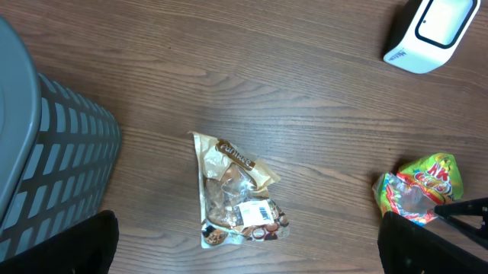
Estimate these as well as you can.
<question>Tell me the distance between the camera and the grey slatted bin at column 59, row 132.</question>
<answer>approximately 210 mm</answer>
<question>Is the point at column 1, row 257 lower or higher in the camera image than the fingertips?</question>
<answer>lower</answer>
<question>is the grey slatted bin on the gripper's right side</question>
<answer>no</answer>
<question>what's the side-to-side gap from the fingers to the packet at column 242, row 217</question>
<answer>4 mm to the left</answer>
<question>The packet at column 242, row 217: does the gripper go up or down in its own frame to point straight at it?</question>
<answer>down</answer>
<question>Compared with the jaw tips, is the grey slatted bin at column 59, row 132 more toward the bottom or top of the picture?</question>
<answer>top</answer>
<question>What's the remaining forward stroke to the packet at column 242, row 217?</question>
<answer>approximately 226 mm</answer>
